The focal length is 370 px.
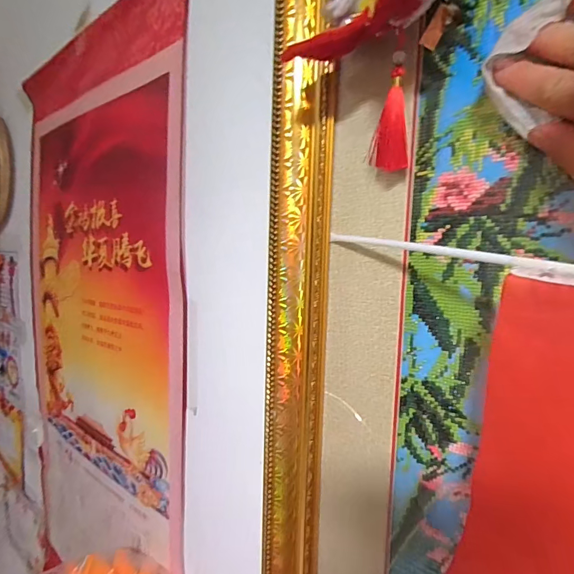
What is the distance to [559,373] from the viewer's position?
0.20 m

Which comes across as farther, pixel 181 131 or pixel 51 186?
pixel 51 186

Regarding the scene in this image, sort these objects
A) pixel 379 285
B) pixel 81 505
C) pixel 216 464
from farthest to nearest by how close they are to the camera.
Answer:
pixel 81 505 > pixel 216 464 > pixel 379 285

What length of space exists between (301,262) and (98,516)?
61.1cm

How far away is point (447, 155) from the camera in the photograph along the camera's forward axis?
28.9cm

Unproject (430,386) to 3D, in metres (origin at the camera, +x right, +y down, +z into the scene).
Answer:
(0.111, 0.078, 0.305)

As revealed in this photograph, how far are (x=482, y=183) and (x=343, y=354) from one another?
0.17 m

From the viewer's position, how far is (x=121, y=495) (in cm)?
58.1

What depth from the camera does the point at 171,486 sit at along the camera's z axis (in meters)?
0.51

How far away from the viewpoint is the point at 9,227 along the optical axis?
2.658ft

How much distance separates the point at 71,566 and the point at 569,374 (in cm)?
63.8

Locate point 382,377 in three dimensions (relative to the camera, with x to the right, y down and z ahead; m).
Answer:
(0.079, 0.076, 0.325)

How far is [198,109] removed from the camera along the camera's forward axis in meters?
0.46

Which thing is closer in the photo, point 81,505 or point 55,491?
point 81,505

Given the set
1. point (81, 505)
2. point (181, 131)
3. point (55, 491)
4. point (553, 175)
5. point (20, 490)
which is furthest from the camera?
point (20, 490)

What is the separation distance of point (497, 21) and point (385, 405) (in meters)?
0.29

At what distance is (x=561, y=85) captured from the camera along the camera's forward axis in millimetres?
229

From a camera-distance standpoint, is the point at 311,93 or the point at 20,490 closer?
the point at 311,93

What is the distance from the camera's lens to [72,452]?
0.67 metres

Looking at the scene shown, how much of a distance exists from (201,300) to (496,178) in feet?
1.12

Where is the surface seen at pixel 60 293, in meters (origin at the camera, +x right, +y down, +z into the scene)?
(-0.432, 0.012, 0.675)

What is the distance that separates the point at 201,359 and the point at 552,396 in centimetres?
36.5

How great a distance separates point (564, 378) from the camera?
204mm
